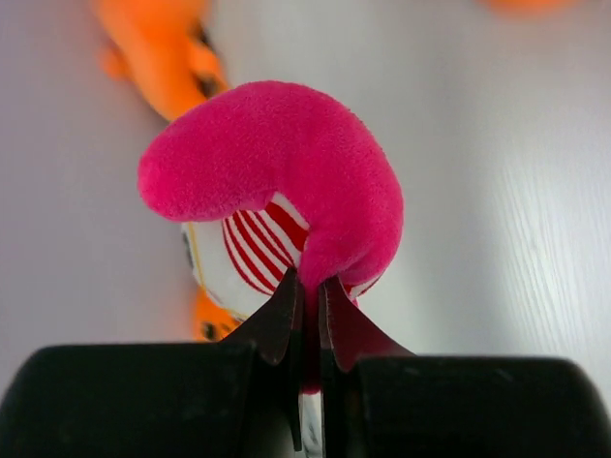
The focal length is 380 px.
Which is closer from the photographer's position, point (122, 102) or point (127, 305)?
point (127, 305)

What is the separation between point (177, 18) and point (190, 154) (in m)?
0.33

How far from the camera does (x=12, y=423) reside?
1.24 inches

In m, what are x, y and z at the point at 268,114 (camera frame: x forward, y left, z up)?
(0.132, 0.013, 0.040)

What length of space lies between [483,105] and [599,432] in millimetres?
324

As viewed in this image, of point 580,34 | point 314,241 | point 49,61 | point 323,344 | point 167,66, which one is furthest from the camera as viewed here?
point 167,66

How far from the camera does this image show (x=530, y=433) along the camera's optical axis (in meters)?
0.03

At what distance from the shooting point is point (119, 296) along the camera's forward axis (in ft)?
1.20

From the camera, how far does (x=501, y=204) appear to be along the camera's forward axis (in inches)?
12.43

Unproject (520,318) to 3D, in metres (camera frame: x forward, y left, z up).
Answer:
(0.328, -0.190, -0.079)

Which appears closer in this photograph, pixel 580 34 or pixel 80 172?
pixel 580 34

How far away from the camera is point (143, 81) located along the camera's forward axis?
392 millimetres

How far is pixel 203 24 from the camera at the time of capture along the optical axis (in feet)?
1.30

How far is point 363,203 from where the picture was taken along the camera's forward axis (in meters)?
0.13

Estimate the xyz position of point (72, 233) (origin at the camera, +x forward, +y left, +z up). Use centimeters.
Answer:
(33.7, 20.8, -0.4)

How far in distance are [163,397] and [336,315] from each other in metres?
0.07

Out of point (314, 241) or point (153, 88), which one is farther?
point (153, 88)

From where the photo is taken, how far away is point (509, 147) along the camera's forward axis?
0.997ft

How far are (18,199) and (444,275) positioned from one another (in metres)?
0.37

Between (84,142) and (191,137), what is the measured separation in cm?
29.9

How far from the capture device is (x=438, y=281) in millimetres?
353

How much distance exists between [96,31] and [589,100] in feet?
1.49

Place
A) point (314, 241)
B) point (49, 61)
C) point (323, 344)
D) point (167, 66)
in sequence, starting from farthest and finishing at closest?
point (167, 66)
point (49, 61)
point (314, 241)
point (323, 344)
